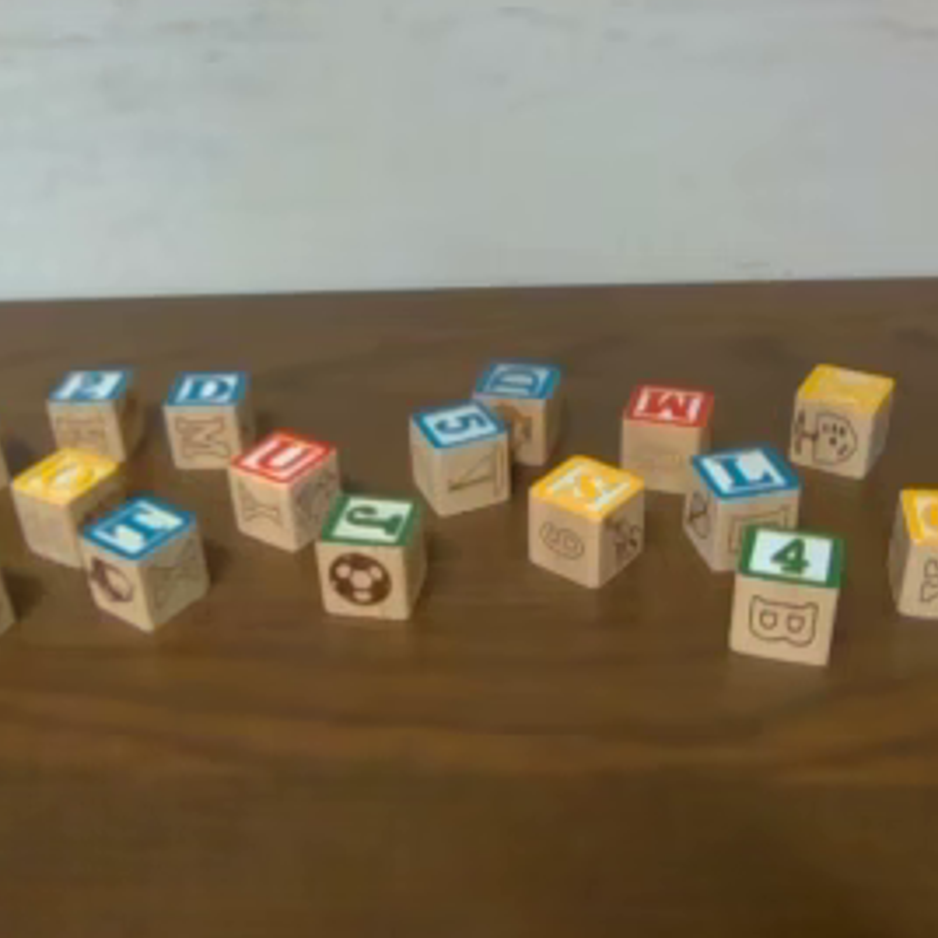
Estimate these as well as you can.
the yellow-faced cube near (841, 411) width, estimated ... 3 cm
the yellow-faced cube near (841, 411) depth value ... 43 cm
